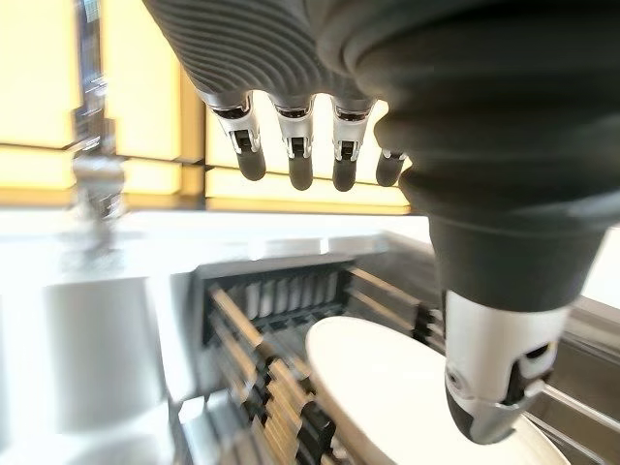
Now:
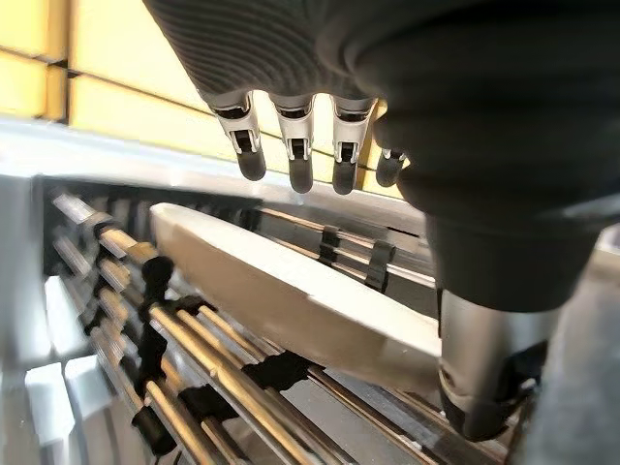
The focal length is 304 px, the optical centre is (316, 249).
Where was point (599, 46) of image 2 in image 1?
on the gripper
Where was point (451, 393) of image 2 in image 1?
on the gripper
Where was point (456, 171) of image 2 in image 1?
on the gripper
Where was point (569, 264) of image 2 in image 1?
on the gripper
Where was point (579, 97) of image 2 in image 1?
on the gripper
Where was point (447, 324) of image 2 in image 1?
on the gripper
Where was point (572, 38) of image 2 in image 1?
on the gripper
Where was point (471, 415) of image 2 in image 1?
on the gripper
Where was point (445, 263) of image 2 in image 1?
on the gripper
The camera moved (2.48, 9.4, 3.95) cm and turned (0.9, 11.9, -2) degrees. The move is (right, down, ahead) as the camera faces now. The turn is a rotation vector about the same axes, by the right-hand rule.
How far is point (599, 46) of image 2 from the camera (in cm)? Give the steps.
Same point in image 1: it moves with the camera, so can't triangulate
Estimated depth ≈ 4.2 cm
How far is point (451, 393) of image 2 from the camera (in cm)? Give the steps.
Same point in image 1: it moves with the camera, so can't triangulate
Estimated depth ≈ 9.2 cm
